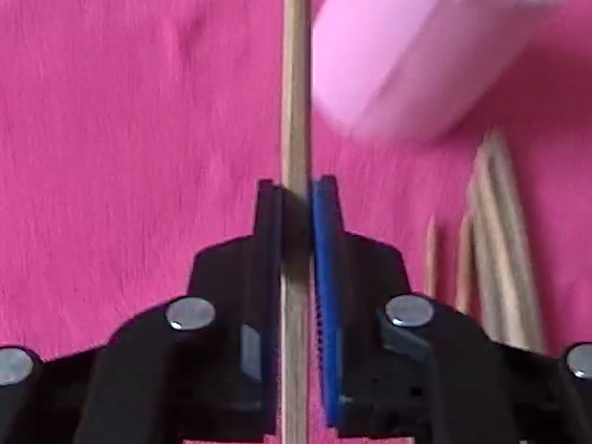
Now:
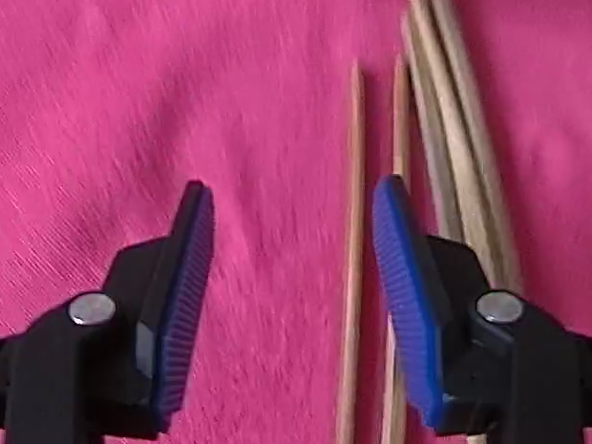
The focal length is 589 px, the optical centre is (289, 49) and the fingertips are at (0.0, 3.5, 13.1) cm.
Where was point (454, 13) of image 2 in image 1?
[512, 178]
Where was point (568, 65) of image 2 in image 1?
out of view
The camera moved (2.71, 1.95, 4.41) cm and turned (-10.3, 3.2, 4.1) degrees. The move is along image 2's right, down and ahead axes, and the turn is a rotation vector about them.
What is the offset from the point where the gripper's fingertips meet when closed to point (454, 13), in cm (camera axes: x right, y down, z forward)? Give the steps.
Same point in image 1: (512, 178)
Lens distortion: too large to triangulate
Depth ≈ 22.2 cm
Right of the camera ≈ 6.4 cm
Down from the camera ≈ -1.4 cm
From the fingertips = (right, down, depth) − fingertips = (6.4, -1.4, 22.2) − (0.0, 3.5, 13.1) = (6.4, -4.9, 9.1) cm
If I closed now, would that point be between the fingertips? no
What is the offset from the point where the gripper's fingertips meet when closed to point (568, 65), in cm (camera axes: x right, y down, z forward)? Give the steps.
Same point in image 1: out of view, so can't triangulate
Depth ≈ 23.5 cm
Right of the camera ≈ 12.1 cm
Down from the camera ≈ 0.7 cm
From the fingertips = (right, down, depth) − fingertips = (12.1, 0.7, 23.5) − (0.0, 3.5, 13.1) = (12.1, -2.8, 10.4) cm
If I closed now, would that point be between the fingertips? no
